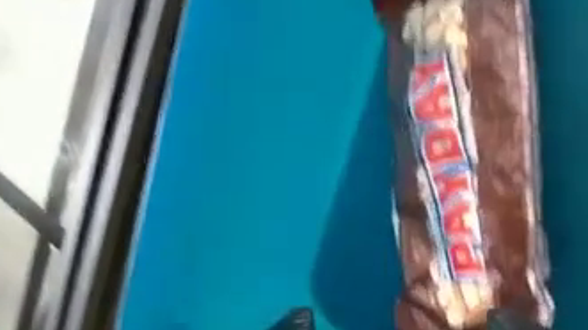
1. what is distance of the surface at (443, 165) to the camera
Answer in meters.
It's roughly 0.139 meters from the lens.
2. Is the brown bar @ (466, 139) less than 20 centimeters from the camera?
yes
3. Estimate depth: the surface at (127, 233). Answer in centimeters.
Around 22.8 centimeters.
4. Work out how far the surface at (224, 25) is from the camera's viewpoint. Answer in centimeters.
Looks like 13.0 centimeters.
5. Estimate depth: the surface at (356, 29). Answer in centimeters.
Close to 16.3 centimeters.
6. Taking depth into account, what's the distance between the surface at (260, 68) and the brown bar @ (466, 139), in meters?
About 0.052 meters.
